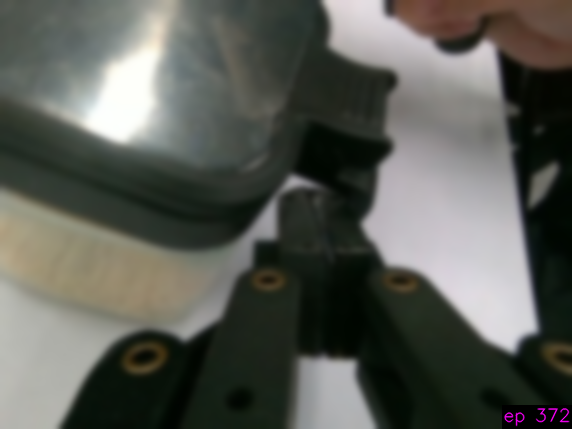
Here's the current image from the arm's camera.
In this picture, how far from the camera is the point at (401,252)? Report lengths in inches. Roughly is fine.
7 inches.
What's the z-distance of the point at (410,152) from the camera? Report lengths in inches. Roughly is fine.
I'd say 9 inches.
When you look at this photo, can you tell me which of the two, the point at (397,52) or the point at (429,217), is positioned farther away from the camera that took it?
The more distant is the point at (397,52).
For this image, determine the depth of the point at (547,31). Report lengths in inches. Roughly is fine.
Roughly 6 inches.
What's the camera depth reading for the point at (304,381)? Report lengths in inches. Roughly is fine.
5 inches.
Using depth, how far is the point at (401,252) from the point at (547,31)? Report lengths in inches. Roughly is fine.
Just about 4 inches.
